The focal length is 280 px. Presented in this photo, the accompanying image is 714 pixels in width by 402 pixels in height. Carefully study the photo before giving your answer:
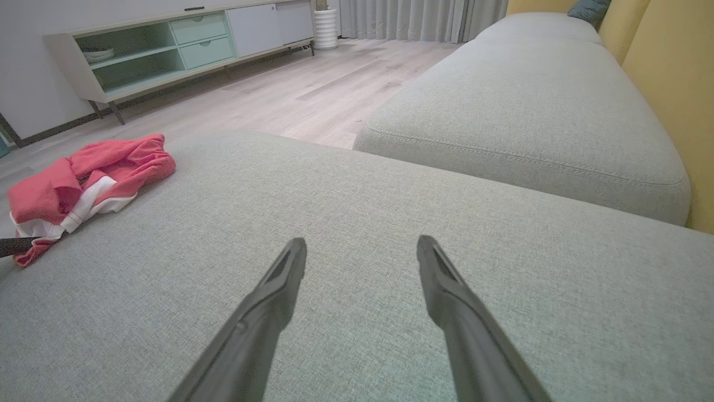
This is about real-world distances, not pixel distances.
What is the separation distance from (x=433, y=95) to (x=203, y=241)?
0.527 meters

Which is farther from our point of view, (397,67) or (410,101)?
(397,67)

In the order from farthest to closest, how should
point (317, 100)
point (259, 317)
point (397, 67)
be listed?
point (397, 67), point (317, 100), point (259, 317)

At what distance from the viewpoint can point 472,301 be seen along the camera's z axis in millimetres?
77

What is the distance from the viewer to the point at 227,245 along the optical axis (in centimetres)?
24.3

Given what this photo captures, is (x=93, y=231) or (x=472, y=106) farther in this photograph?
(x=472, y=106)

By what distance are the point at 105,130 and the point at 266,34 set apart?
1.473 metres

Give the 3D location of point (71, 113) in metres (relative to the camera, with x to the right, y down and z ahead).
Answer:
(-1.797, -0.696, 1.634)

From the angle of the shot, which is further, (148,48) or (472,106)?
(148,48)

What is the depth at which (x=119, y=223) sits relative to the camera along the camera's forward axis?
0.287 meters

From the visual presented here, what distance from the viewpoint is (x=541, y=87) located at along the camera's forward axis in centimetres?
56.0

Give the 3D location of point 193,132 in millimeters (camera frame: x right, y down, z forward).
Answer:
(-897, -502, 1487)

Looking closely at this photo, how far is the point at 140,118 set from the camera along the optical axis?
5.677ft

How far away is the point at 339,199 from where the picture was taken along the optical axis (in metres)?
0.286

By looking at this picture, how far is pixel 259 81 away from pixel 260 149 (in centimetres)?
214.4

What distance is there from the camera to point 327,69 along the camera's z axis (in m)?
2.359

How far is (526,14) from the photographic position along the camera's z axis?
1.736m

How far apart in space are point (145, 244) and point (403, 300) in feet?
0.796

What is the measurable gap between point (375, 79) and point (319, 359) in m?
2.233

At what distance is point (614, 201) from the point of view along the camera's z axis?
382 mm

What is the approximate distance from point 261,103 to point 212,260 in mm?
1812

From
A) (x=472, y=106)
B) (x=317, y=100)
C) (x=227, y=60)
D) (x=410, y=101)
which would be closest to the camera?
(x=472, y=106)

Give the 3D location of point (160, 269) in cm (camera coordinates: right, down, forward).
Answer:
(-16.7, 3.9, 23.0)
